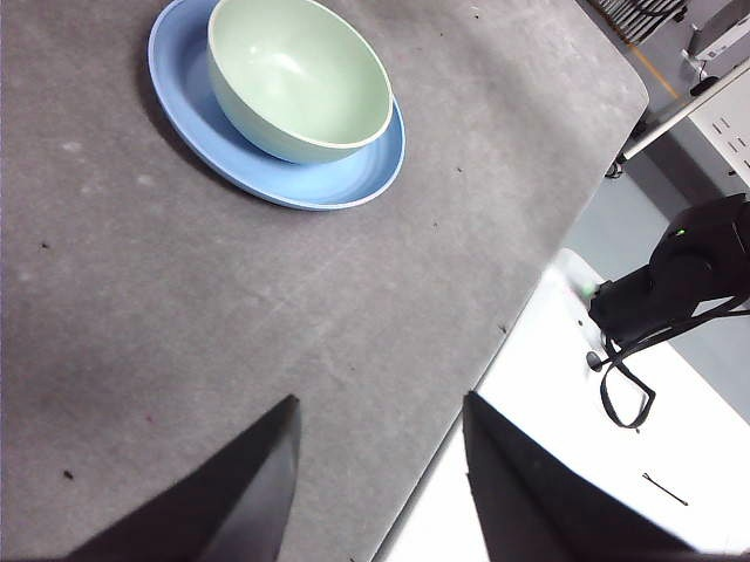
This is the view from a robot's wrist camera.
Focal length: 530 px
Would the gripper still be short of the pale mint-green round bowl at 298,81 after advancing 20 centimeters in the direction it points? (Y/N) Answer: Y
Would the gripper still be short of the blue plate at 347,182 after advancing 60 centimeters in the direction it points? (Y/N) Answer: N
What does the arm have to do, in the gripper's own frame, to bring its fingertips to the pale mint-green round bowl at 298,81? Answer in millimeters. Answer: 71 millimeters to the left, 72 millimeters up, 363 millimeters forward
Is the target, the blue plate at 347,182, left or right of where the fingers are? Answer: Left
